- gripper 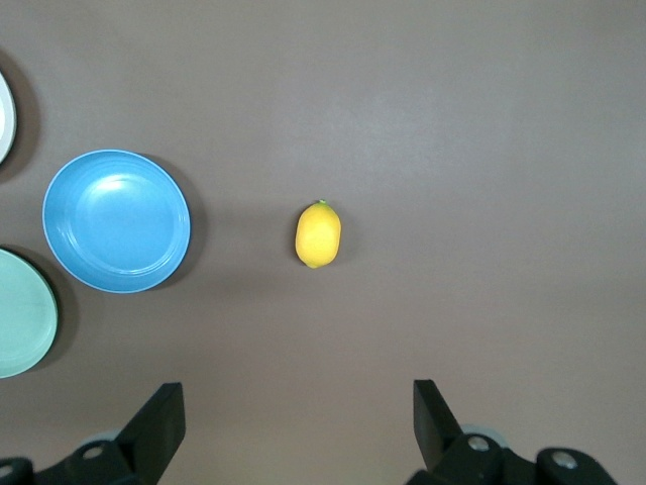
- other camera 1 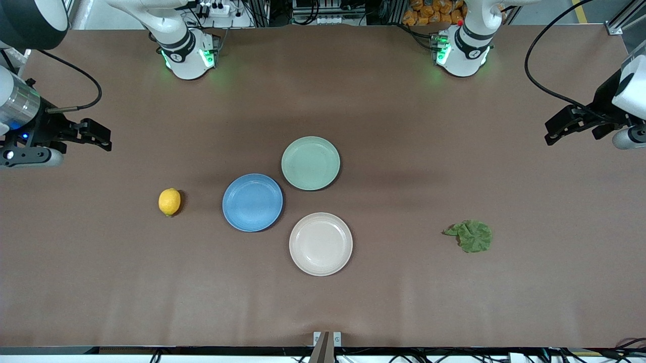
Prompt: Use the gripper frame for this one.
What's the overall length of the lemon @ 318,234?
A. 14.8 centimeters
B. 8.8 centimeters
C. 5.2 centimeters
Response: B

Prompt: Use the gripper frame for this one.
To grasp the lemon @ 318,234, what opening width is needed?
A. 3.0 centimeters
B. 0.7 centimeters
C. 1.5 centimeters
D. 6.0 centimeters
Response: D

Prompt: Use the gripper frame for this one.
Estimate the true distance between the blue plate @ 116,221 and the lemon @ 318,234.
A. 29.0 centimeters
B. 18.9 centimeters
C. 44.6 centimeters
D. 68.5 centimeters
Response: A

